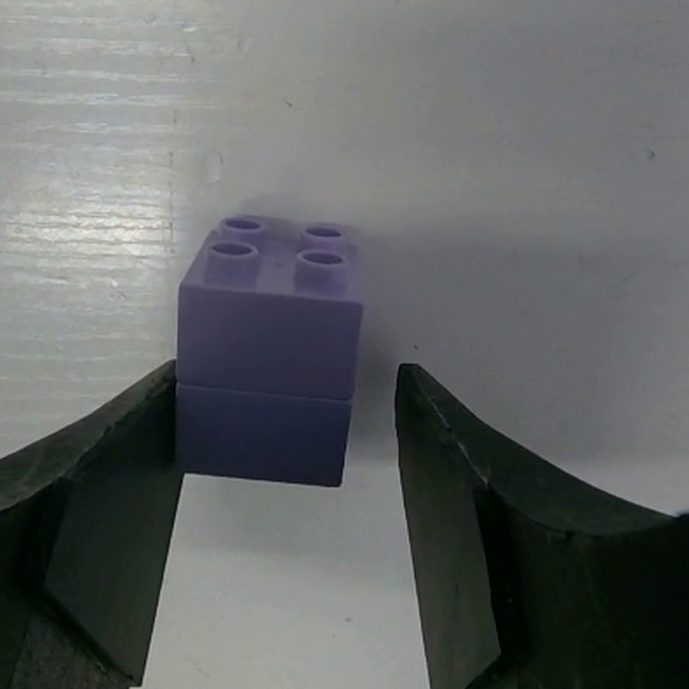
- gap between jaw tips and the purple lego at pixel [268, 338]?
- 3.4 cm
